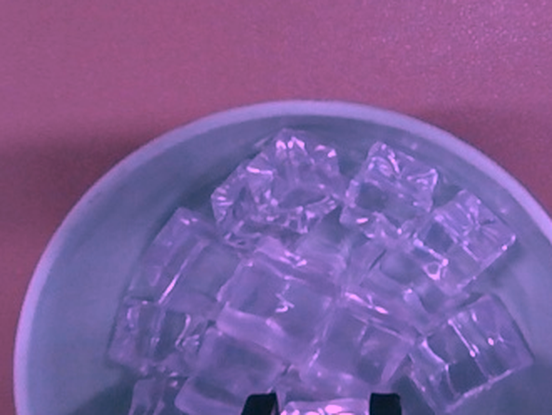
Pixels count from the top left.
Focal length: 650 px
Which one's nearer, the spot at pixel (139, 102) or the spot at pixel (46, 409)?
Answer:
spot at pixel (46, 409)
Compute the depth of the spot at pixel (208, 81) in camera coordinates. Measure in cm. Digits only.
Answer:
19.3
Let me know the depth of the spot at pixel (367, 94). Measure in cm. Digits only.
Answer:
18.7
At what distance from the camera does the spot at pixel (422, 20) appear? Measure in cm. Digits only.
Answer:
18.1
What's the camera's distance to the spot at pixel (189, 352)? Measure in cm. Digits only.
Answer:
17.7
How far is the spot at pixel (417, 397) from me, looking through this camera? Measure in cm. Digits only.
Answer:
17.0
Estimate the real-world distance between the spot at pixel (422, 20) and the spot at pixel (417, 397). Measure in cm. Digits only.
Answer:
10.5
